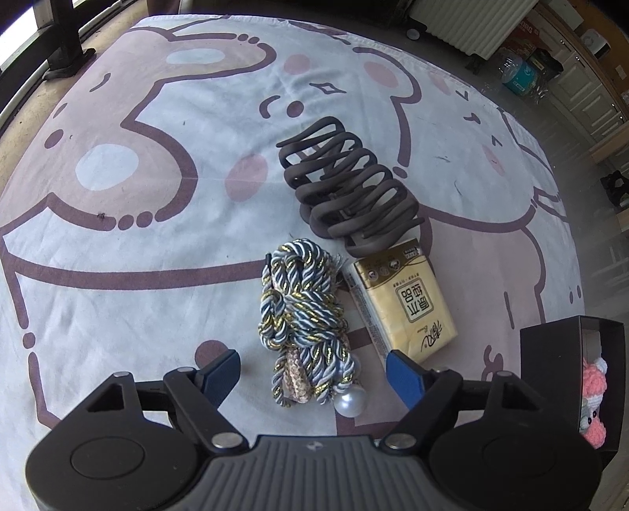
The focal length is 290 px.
**Question:** Which sits further from the lens, the surface at (94, 289) or the surface at (444, 217)?
**Answer:** The surface at (444, 217)

**Question:** Distance, the surface at (426, 430) to the surface at (94, 289)? A rough figure will do.
**Answer:** Roughly 20 cm

**Question:** How much distance lies between the surface at (444, 217) and the surface at (505, 335), point to point? A rough figure will do.
**Answer:** Roughly 12 cm

**Question:** Which lies at the greater depth: the surface at (426, 430) or the surface at (316, 120)?
**Answer:** The surface at (316, 120)

**Question:** I'd like to know which is nearer the camera: the surface at (451, 99) or the surface at (505, 335).
**Answer:** The surface at (505, 335)

**Question:** What's the camera depth reading for the surface at (215, 280)? A rough figure will do.
**Answer:** Roughly 17 cm

**Question:** In three-dimensional space, how far apart are the surface at (215, 280) and the surface at (316, 120)? A rough figure will do.
**Answer:** Roughly 17 cm

